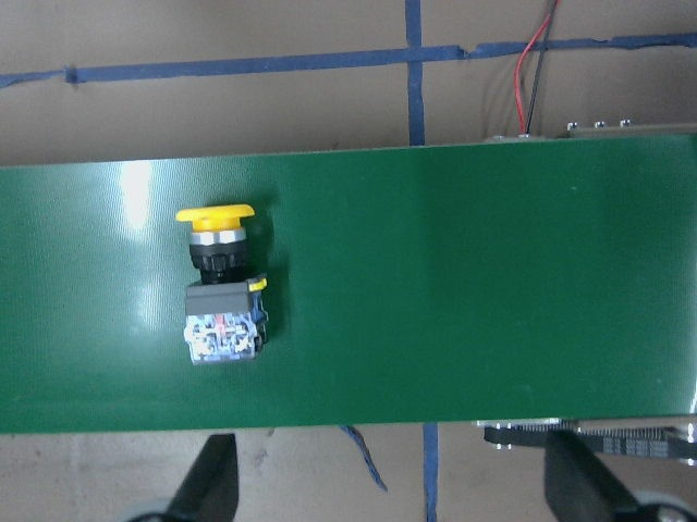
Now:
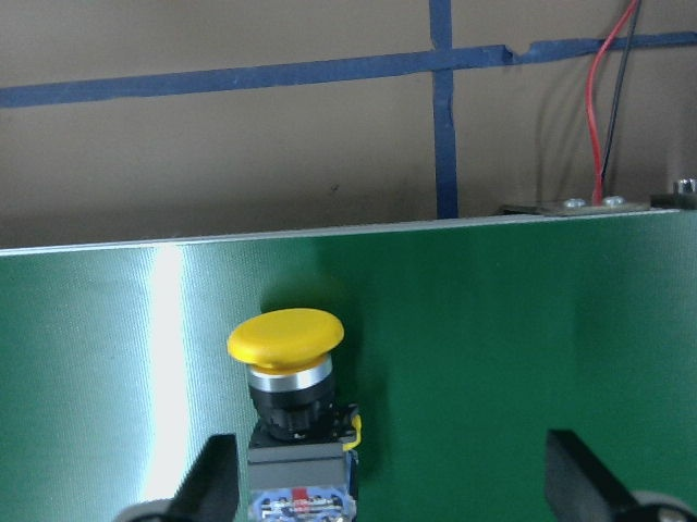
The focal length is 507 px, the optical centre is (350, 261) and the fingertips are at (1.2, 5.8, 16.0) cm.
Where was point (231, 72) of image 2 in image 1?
[263, 60]
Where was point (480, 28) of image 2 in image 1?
[441, 33]
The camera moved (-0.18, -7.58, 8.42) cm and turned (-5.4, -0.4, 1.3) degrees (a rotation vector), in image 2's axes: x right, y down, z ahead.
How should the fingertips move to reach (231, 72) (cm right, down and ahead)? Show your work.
Match in image 1: (263, 60)
Lens distortion: small
Without the rotation = (263, 60) rotated by (5.4, 0.4, -1.3) degrees = (258, 5)
Shift in y = 5 - 72 = -67 px
Pixels from centre = 5 - 261 = -256 px
Depth = (focal length · move down - pixels from centre · move ahead) / shift = (507 · (-7.58) - (-256) · 8.42) / (-67) = (-3843.06 - (-2155.52)) / (-67) = -1687.54 / (-67) = 25.2 cm
Right of the camera = (x - centre x) · depth / focal length = (231 - 350) · 25.2 / 507 = -5.9 cm
Down from the camera = (y - centre y) · depth / focal length = (72 - 261) · 25.2 / 507 = -9.4 cm
From the fingertips = (right, down, depth) - fingertips = (-5.9, -9.4, 25.2) - (1.2, 5.8, 16.0) = (-7.1, -15.2, 9.2) cm
Between the fingers? no
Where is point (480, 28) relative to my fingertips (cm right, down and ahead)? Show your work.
Match in image 1: (441, 33)
Lens distortion: small
Without the rotation = (441, 33) rotated by (5.4, 0.4, -1.3) degrees = (443, -30)
Shift in y = -30 - 28 = -58 px
Pixels from centre = -30 - 261 = -291 px
Depth = (focal length · move down - pixels from centre · move ahead) / shift = (507 · (-7.58) - (-291) · 8.42) / (-58) = (-3843.06 - (-2450.22)) / (-58) = -1392.84 / (-58) = 24.0 cm
Right of the camera = (x - centre x) · depth / focal length = (480 - 350) · 24.0 / 507 = 6.2 cm
Down from the camera = (y - centre y) · depth / focal length = (28 - 261) · 24.0 / 507 = -11.0 cm
From the fingertips = (right, down, depth) - fingertips = (6.2, -11.0, 24.0) - (1.2, 5.8, 16.0) = (5.0, -16.8, 8.0) cm
Between the fingers? no
